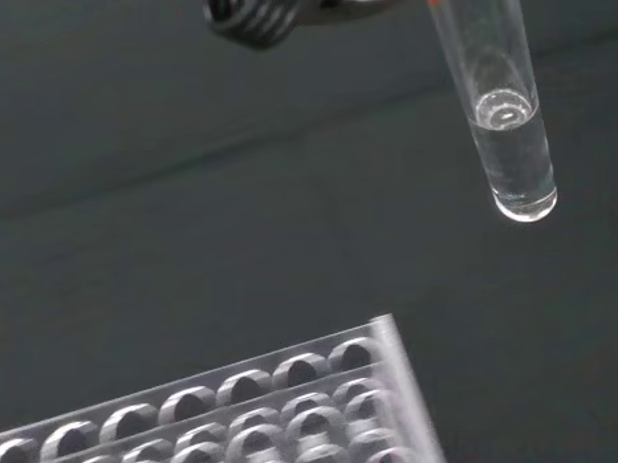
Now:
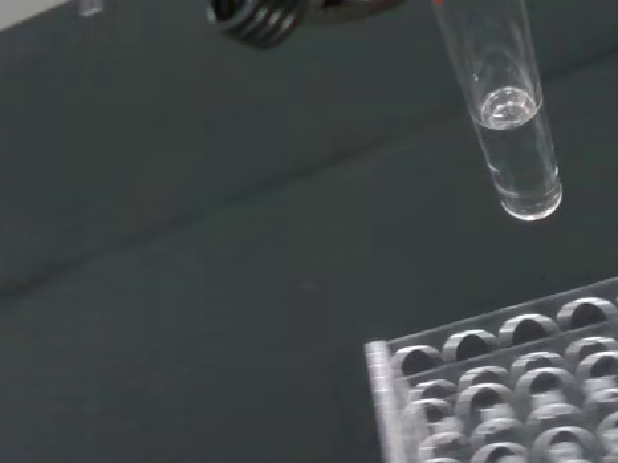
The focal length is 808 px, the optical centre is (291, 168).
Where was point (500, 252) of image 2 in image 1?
[20, 367]
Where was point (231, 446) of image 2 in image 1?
out of view
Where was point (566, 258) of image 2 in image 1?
[79, 374]
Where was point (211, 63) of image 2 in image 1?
out of view
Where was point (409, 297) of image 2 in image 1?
out of view
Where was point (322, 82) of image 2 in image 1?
out of view
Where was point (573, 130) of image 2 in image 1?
[122, 241]
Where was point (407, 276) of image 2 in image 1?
out of view
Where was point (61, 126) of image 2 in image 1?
out of view
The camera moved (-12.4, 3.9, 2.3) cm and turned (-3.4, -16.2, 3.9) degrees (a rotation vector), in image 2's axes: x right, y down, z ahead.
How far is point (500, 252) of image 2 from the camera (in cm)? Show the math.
Same point in image 1: (20, 367)
Lens distortion: small
With the camera's turn undone = (20, 367) rotated by (3.4, 16.2, -3.9) degrees = (271, 317)
Parallax in x = 271 - 500 = -229 px
Pixels from centre = 271 - 291 = -20 px
Depth = (focal length · move right - pixels from centre · move ahead) / parallax = (808 · (-12.4) - (-20) · 2.3) / (-229) = (-10019.2 - (-46)) / (-229) = -9973.2 / (-229) = 43.6 cm
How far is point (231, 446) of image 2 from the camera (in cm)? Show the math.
Same point in image 1: out of view, so can't triangulate
Depth by eye ≈ 42.7 cm
